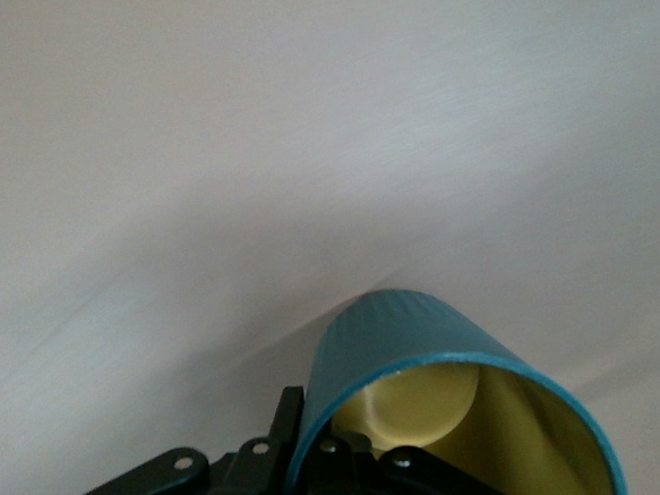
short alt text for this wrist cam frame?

Blue cup with yellow interior at black gripper

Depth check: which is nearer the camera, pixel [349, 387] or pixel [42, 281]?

Pixel [349, 387].

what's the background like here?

Plain pale grey surface, slightly shiny

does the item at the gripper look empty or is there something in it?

It looks empty from what's visible of the inside.

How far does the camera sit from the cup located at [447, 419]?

21.0 centimeters.

